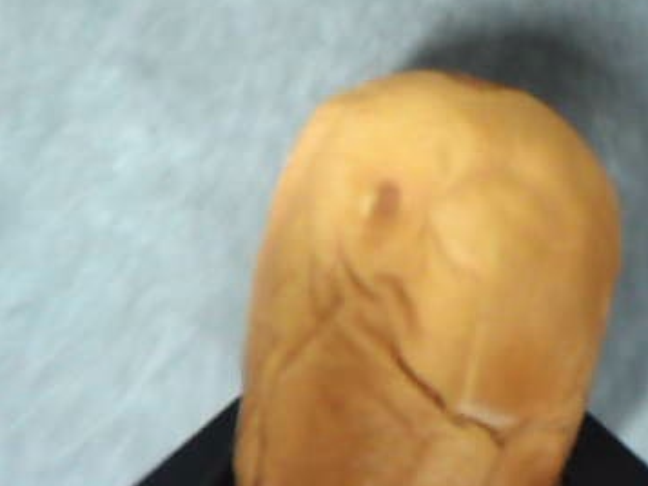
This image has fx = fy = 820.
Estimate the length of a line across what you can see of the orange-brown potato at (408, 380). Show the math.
True size ≈ 4.7 cm
Edge pixels: (245, 347), (581, 415)
Size in pixels = √((581 − 245)² + (415 − 347)²) = 343 px
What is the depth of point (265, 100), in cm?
14.1
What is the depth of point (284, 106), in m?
0.14
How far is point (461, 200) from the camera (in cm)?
10.0
